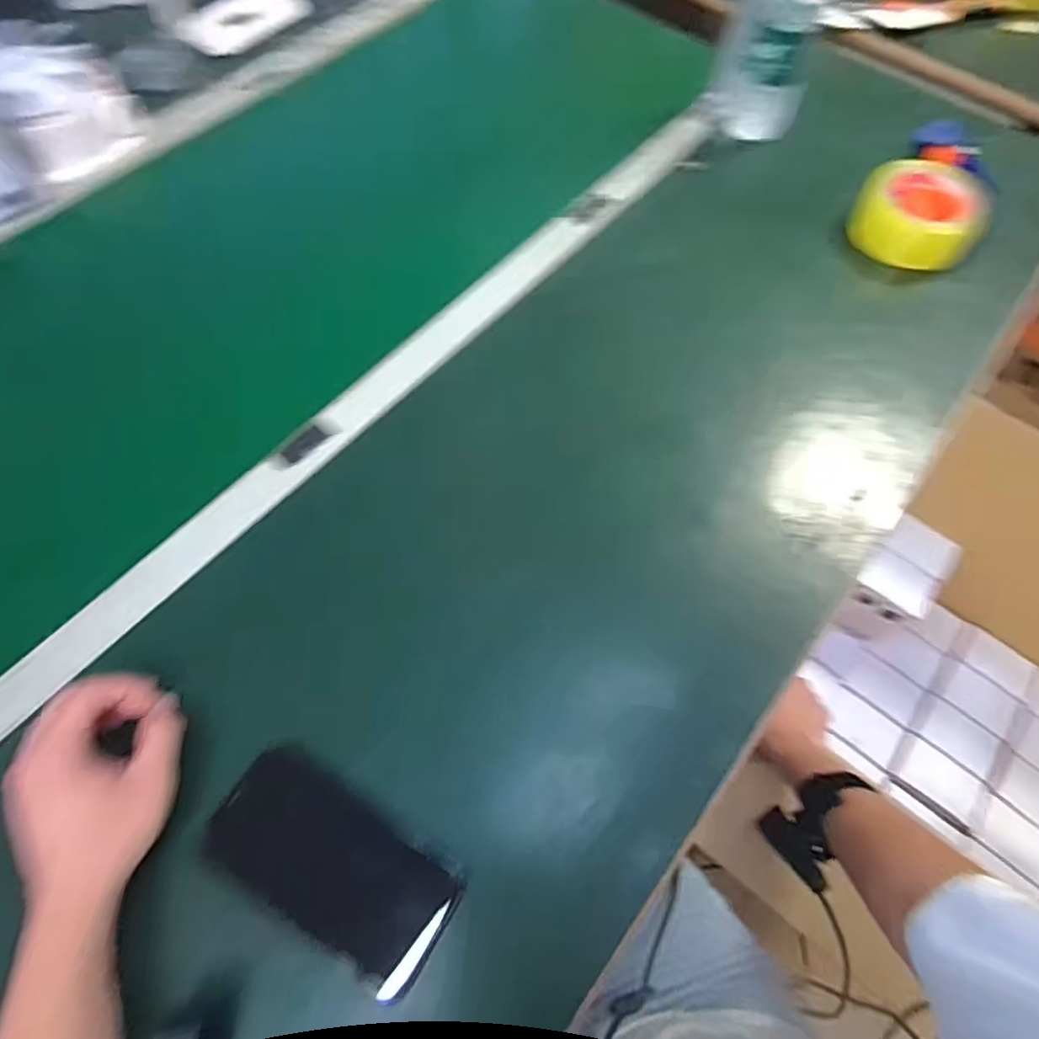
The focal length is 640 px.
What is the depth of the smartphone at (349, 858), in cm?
43.8
